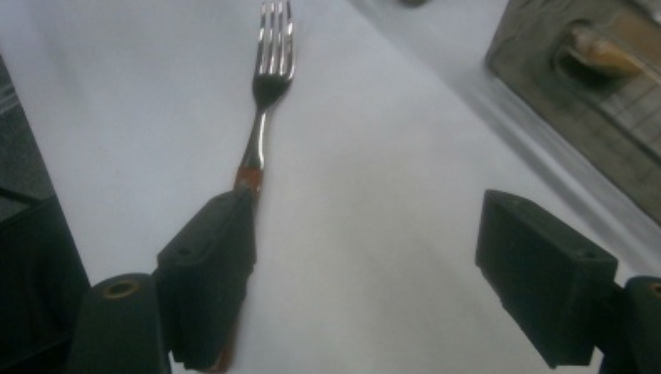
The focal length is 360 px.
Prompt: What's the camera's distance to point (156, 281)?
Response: Point (156, 281) sits about 3 inches away.

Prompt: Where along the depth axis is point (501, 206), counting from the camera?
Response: I'd say 3 inches.

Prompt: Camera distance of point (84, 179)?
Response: That's 8 inches.

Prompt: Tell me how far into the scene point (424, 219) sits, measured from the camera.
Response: 7 inches.

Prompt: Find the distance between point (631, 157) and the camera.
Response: Roughly 6 inches from the viewpoint.

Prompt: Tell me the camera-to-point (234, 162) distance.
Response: Close to 8 inches.

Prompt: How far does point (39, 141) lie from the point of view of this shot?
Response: About 9 inches from the camera.

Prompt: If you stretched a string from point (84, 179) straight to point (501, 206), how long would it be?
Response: ~9 inches

